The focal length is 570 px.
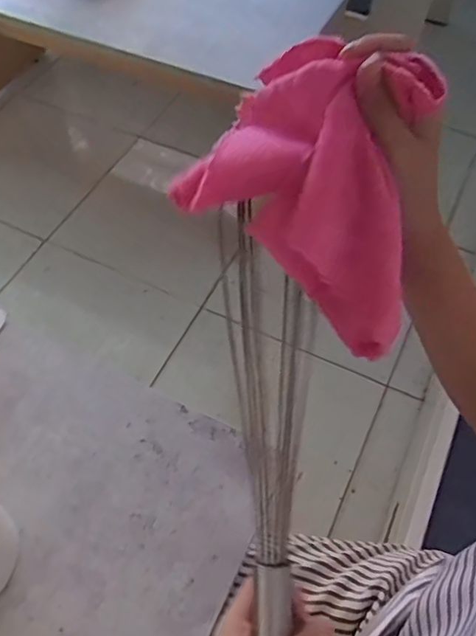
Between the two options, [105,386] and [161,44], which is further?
[161,44]

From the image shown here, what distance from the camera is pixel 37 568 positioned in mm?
465

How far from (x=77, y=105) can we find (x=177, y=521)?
138.0 centimetres

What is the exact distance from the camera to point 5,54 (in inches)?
55.77

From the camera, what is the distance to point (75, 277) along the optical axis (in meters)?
1.278

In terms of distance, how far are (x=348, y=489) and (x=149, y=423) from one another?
22.41 inches

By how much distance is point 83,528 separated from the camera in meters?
0.481

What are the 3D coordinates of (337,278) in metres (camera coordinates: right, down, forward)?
(0.058, -0.023, 0.335)

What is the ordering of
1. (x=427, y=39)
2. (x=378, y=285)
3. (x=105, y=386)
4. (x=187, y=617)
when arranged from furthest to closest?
(x=427, y=39)
(x=105, y=386)
(x=187, y=617)
(x=378, y=285)

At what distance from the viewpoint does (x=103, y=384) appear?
1.845 ft

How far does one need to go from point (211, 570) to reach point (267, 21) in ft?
3.030

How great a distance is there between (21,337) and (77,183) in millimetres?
1366

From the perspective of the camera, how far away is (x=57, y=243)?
1.260 m

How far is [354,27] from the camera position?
144.1 centimetres

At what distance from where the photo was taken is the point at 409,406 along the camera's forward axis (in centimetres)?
99.2

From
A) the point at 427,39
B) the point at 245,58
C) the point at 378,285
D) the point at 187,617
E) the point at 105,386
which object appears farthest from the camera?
the point at 427,39

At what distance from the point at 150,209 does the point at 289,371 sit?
2.975ft

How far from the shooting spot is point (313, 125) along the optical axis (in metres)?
0.326

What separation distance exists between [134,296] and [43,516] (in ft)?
2.615

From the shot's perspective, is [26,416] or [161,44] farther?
[161,44]

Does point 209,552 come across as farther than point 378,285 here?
Yes

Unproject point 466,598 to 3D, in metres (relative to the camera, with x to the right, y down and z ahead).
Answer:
(0.140, 0.172, 0.352)

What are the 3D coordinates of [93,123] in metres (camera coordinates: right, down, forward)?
(-0.413, -0.557, 1.613)
